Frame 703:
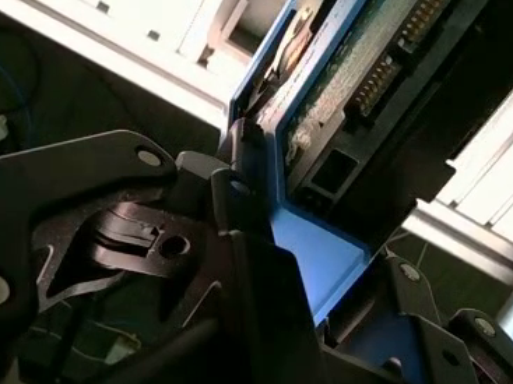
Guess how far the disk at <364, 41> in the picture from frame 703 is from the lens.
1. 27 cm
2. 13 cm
2
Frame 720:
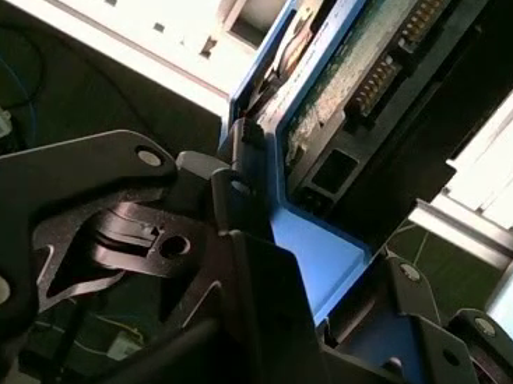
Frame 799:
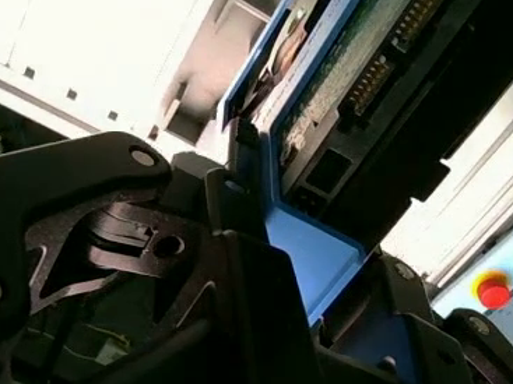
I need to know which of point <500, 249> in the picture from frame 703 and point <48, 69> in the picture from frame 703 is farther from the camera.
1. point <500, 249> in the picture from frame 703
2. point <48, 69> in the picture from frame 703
2
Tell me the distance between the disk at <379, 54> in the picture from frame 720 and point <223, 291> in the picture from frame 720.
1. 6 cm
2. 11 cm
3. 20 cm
1
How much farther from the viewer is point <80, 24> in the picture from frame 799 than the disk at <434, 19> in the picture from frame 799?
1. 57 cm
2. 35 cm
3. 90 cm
2
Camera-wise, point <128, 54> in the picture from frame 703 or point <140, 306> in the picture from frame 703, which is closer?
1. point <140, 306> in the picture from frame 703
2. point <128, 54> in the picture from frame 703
2
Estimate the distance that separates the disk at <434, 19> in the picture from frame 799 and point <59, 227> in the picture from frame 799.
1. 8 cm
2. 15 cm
1
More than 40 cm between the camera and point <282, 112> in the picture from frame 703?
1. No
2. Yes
1
